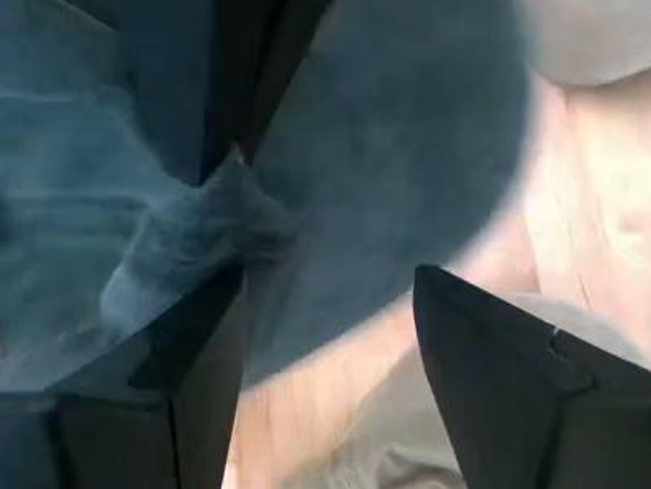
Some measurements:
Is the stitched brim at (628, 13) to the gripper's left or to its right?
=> Right.
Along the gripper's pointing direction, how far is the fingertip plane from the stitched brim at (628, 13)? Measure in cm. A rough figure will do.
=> 27 cm.
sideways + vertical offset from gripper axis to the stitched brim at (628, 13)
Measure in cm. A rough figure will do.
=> 22 cm right, then 5 cm up.
